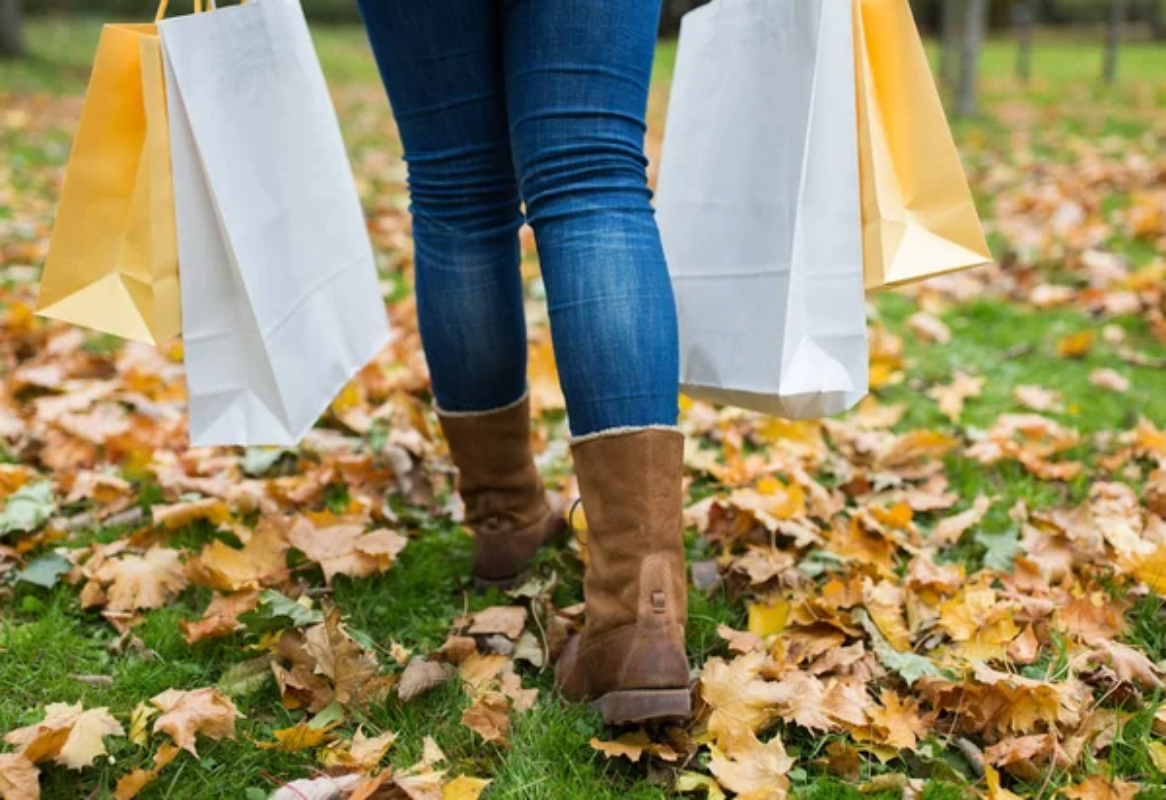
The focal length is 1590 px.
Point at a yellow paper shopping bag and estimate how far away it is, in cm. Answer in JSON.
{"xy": [119, 202], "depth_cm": 150.2}
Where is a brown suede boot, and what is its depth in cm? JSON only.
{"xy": [630, 581], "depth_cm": 138.3}
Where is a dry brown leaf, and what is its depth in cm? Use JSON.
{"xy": [346, 548], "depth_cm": 174.3}
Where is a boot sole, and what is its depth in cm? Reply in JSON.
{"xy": [644, 705], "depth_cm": 137.3}
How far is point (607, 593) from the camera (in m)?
1.403
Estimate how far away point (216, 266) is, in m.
1.502
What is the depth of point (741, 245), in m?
1.507
